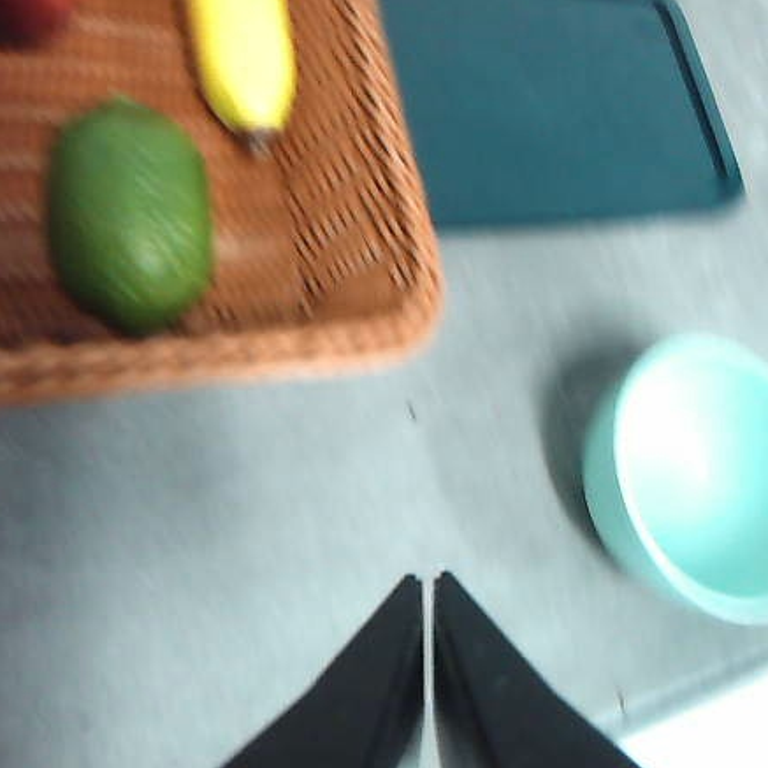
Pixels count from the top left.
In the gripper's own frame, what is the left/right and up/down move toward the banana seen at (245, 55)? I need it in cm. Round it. Shift 7 centimetres to the left and 9 centimetres up.
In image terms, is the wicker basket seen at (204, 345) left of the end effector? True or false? true
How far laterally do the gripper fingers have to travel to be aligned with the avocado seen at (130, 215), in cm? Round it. 10 centimetres to the left or so.
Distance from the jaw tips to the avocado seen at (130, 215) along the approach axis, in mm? 161 millimetres.
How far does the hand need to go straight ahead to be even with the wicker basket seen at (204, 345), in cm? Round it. 15 centimetres in the pointing direction.
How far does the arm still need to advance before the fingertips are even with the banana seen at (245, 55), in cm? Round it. 24 centimetres forward.
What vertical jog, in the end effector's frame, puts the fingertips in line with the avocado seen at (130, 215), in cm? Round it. It's 4 centimetres up.
